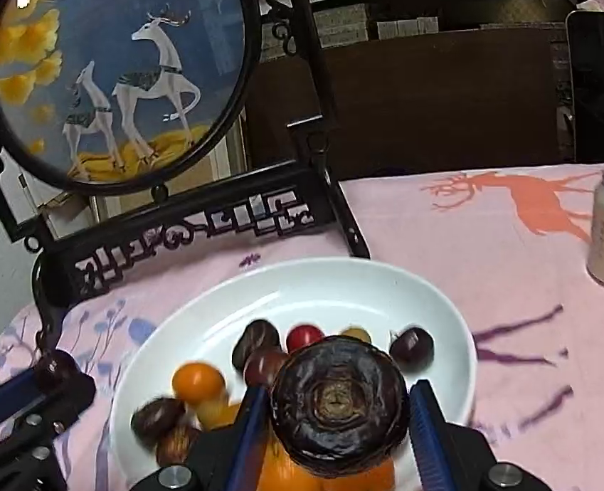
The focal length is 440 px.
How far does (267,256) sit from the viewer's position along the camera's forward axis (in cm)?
48.3

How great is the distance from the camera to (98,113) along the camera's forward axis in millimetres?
407

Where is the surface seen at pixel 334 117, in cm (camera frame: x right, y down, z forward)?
(3.2, -13.3, 44.1)

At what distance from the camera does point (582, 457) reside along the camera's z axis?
0.191m

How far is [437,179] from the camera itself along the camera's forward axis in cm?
54.2

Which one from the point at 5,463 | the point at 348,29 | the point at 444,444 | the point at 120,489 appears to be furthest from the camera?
the point at 348,29

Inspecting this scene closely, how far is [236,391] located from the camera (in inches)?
12.30

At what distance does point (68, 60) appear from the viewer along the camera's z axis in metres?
0.376

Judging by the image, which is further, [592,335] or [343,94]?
[343,94]

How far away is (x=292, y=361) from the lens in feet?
0.408

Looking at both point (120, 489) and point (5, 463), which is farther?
point (120, 489)

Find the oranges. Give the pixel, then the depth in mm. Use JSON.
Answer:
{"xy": [290, 484], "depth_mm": 202}

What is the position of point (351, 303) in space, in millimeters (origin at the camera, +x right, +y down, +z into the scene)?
(40, 48, 357)

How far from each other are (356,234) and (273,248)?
0.106 meters

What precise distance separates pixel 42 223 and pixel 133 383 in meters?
0.264

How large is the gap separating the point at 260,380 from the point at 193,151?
0.267 meters

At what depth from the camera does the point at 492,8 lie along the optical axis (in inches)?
36.65

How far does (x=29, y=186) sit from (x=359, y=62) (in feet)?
3.629
